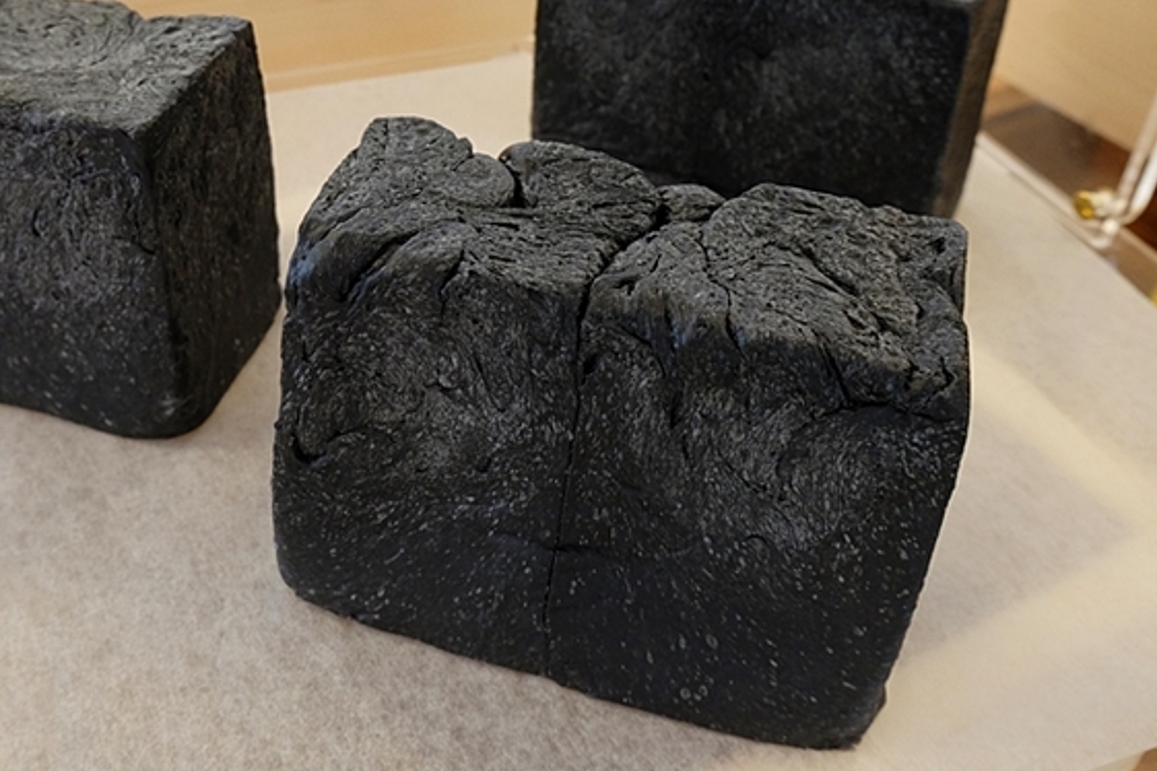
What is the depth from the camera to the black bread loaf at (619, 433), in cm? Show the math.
Edge pixels: (279, 356), (951, 498)
Actual size parallel to the image plane ≈ 20.8 cm
Apparent size = √((951 - 279)² + (498 - 356)²) = 687 px
Focal length ≈ 1220 px
Distance from the camera = focal length × actual size / apparent size = 1220 × 20.8 / 687 = 36.9 cm
